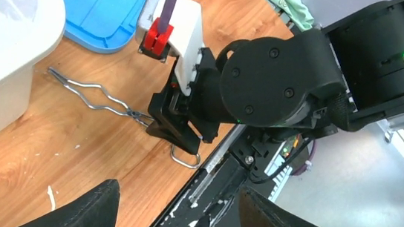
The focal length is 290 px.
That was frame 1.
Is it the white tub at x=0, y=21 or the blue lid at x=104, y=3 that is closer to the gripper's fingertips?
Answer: white tub
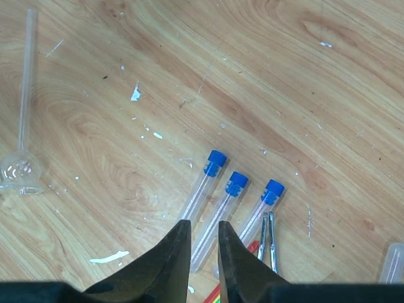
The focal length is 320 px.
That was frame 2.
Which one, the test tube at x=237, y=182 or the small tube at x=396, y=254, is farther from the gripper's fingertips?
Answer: small tube
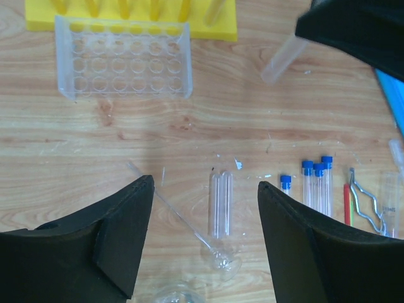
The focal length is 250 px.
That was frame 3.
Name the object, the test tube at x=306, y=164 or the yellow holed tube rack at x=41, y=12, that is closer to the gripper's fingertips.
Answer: test tube
